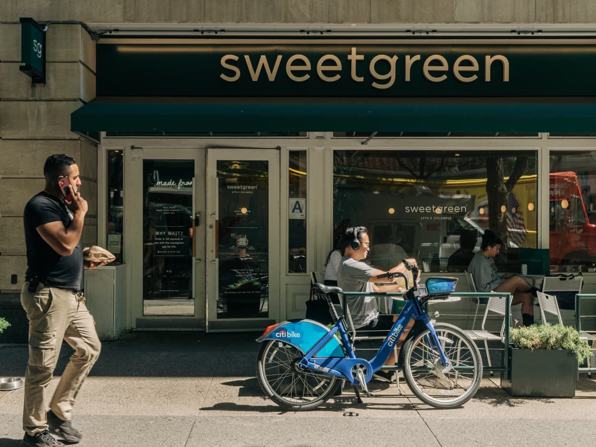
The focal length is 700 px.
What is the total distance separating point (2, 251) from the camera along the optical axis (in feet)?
28.6

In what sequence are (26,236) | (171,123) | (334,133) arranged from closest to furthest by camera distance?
(26,236), (171,123), (334,133)

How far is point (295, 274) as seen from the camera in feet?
33.1

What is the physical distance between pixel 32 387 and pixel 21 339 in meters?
4.48

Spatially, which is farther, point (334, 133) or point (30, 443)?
point (334, 133)

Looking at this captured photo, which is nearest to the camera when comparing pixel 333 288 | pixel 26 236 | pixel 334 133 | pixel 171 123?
pixel 26 236

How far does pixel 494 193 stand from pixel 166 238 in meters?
4.74

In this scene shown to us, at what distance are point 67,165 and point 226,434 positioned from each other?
2.33m

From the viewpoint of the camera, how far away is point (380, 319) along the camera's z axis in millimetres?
7043

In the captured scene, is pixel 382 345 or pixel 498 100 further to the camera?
pixel 498 100

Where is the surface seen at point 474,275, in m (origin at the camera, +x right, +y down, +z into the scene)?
(2.29, 0.67, 9.34)

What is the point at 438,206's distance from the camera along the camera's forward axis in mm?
10186

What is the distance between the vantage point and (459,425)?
5.62 meters

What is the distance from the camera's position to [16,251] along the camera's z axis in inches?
344

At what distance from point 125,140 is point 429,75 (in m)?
4.31

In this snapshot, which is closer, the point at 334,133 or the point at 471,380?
the point at 471,380

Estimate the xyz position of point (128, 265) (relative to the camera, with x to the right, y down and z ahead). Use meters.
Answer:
(-2.42, 0.60, 9.86)

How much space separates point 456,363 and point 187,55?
5555 millimetres

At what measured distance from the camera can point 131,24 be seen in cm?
905

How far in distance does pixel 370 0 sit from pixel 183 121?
2937 mm

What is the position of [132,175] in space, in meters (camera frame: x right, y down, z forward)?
(-2.36, -0.69, 9.89)

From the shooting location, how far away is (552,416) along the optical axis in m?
6.00

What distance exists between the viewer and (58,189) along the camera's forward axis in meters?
4.75
